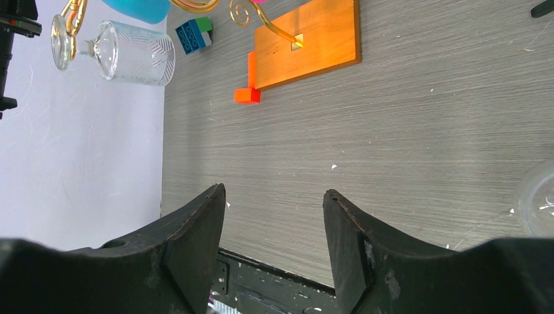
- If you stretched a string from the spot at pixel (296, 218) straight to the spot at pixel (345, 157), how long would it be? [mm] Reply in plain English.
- The vector from the spot at pixel (296, 218) to the spot at pixel (345, 157) has a length of 142 mm.
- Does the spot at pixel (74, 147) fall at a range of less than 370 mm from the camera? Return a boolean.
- false
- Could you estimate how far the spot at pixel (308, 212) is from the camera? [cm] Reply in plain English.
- The depth of the spot at pixel (308, 212) is 47.7 cm.
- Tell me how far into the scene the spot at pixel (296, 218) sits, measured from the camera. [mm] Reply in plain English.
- The z-distance from the camera to the spot at pixel (296, 218) is 494 mm.
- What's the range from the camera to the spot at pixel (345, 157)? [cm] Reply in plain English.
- In camera coordinates, the spot at pixel (345, 157) has a depth of 43.3 cm.
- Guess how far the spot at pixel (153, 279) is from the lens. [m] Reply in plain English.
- In camera coordinates, the spot at pixel (153, 279) has a depth of 0.063 m.
